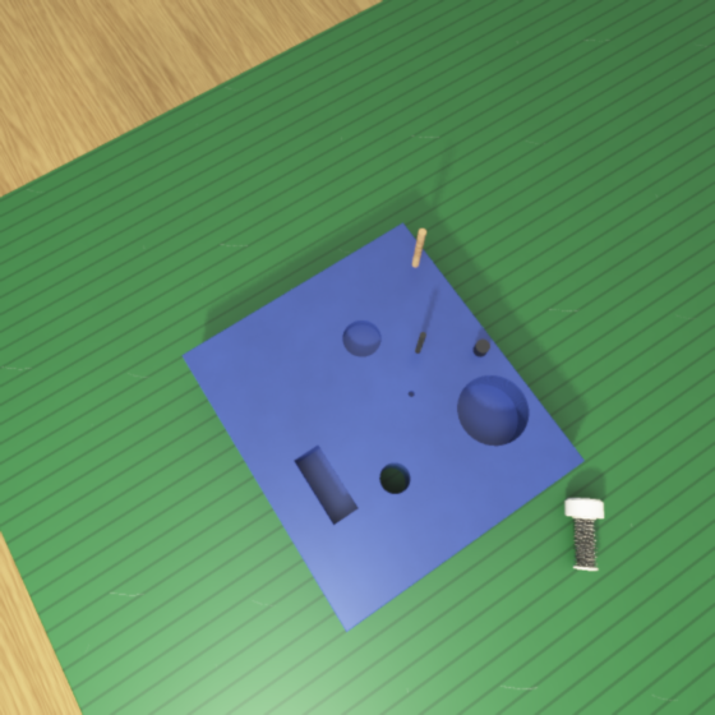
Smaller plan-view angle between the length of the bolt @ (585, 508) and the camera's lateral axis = 85 deg
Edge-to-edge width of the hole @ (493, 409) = 4.8 centimetres
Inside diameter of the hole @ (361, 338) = 2.7 centimetres
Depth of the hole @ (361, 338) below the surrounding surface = 1.0 centimetres
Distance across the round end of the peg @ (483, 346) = 1.0 centimetres
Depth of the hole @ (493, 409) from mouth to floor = 2.8 centimetres
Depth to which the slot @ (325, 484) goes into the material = 2.0 centimetres
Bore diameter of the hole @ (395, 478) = 2.0 centimetres
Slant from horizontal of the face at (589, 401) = 0 deg
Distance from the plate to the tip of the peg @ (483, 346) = 1.0 centimetres
